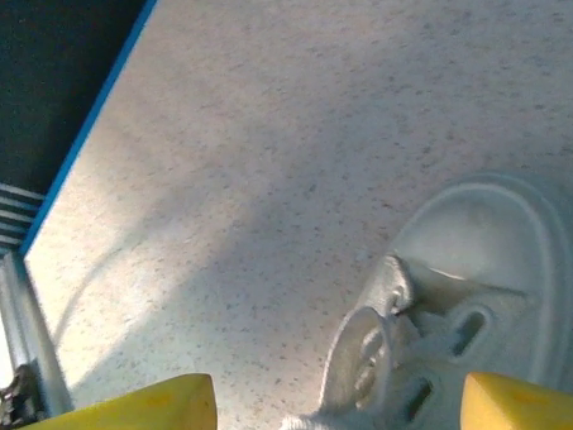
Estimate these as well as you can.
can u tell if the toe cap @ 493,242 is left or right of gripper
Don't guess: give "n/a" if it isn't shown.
Right
